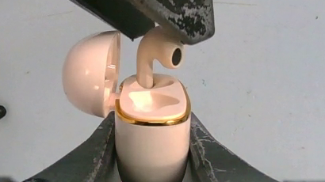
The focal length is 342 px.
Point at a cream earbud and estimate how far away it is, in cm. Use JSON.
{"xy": [159, 49], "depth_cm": 12.0}
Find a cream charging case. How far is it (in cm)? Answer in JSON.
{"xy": [153, 159], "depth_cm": 9.3}
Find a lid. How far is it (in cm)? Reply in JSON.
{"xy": [89, 73], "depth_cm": 9.2}
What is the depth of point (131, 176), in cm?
9.7
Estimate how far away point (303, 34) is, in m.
0.343
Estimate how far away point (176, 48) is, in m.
0.120
